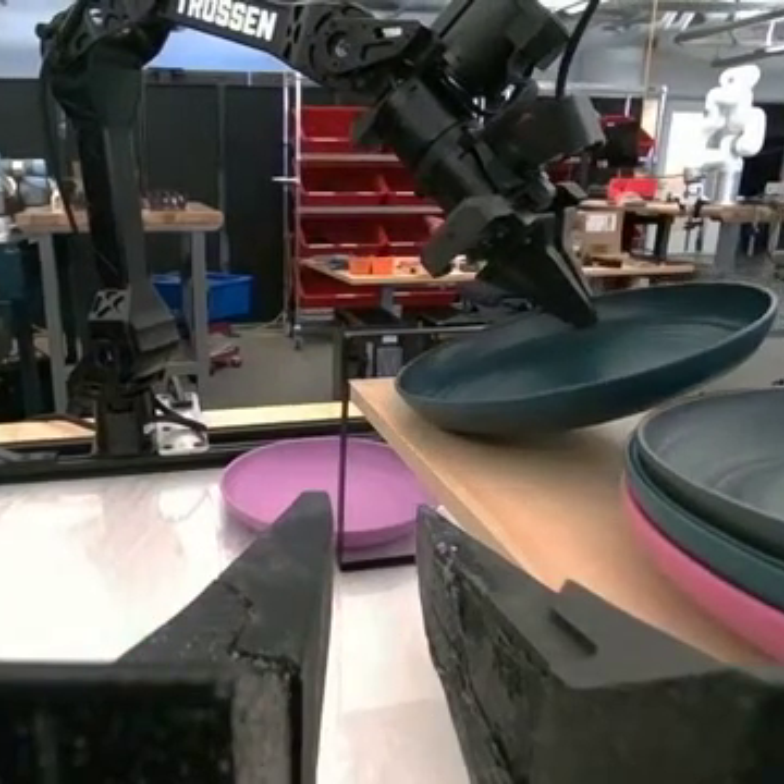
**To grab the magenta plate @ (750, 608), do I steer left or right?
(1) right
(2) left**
1

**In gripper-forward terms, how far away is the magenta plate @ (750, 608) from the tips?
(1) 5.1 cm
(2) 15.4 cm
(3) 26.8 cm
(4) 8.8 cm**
1

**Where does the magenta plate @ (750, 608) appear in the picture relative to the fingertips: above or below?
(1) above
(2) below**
2

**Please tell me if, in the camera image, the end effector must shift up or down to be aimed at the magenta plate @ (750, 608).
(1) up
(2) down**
2

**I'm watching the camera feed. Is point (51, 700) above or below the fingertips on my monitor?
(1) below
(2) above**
1

